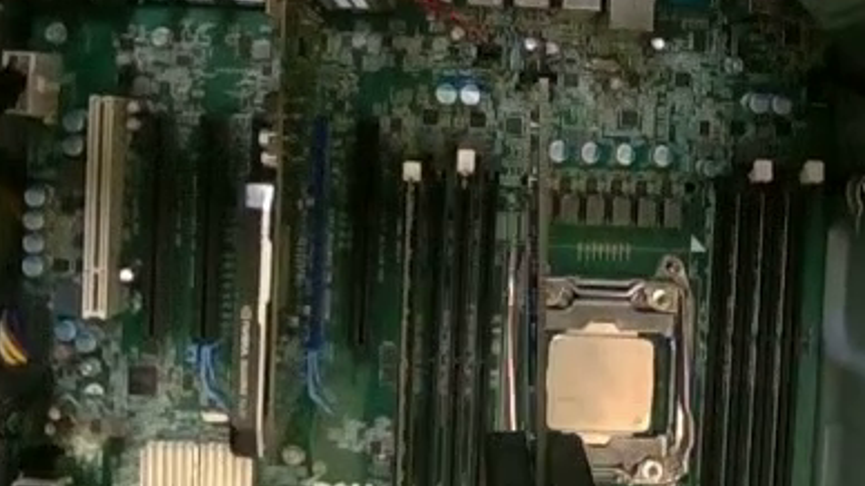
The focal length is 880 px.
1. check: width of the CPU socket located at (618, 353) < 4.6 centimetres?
no
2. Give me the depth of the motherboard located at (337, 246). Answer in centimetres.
The motherboard located at (337, 246) sits about 35.2 centimetres away.
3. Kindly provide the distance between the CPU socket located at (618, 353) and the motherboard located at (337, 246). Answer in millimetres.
My estimate is 120 millimetres.
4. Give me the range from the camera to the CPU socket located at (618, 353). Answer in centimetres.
34.8 centimetres from the camera.
